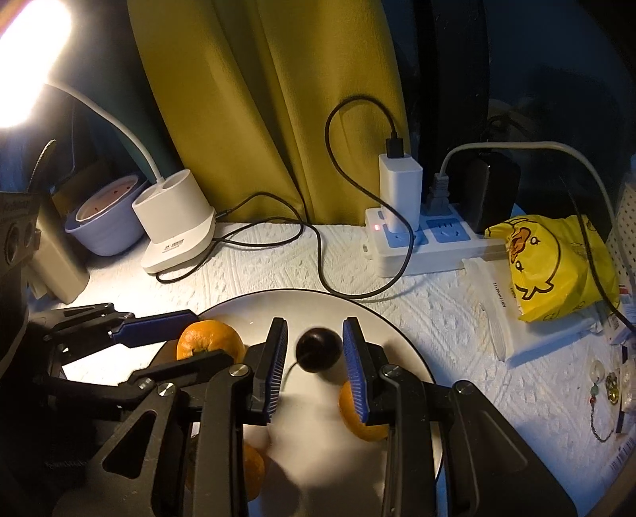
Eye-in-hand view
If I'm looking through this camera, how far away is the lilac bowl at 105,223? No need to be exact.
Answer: 22 centimeters
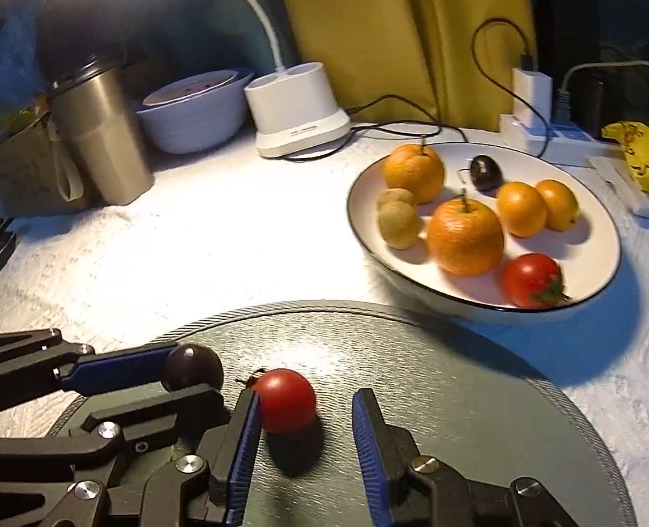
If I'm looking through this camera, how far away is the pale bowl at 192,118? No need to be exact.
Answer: 34 centimeters
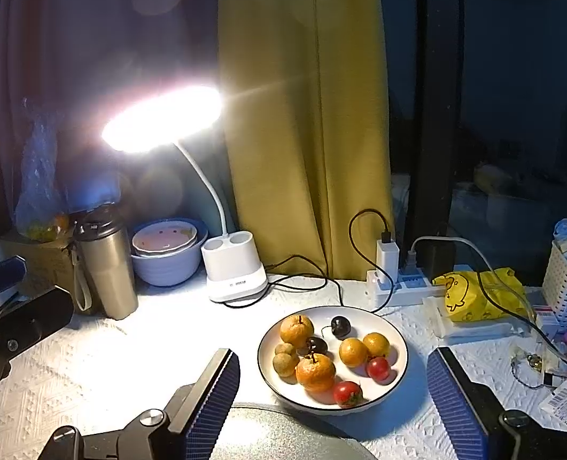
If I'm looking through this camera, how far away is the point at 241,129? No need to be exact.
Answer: 48 centimeters
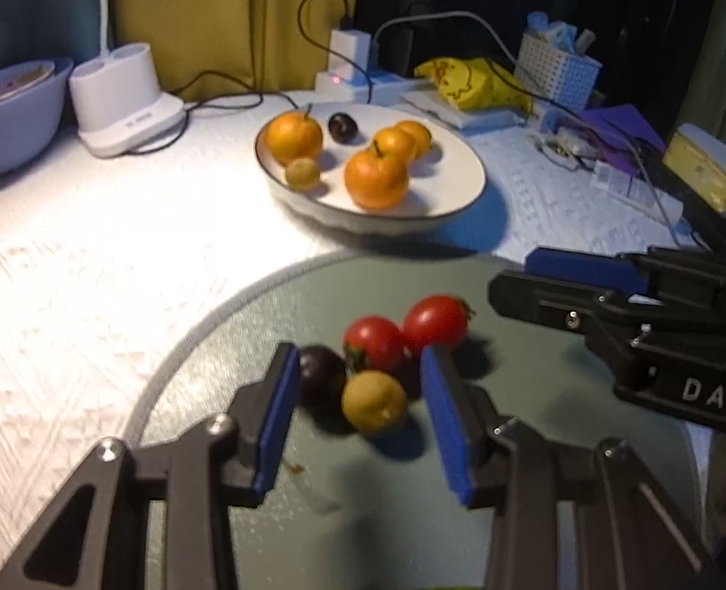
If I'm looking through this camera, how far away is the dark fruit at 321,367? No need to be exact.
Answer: 15 centimeters
